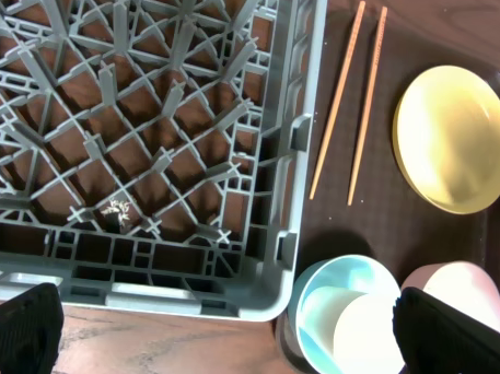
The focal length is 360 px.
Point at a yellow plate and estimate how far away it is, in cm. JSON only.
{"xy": [451, 130], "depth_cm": 45.0}
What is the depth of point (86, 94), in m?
0.334
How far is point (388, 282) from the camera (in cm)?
36.1
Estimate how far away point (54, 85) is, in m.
0.315
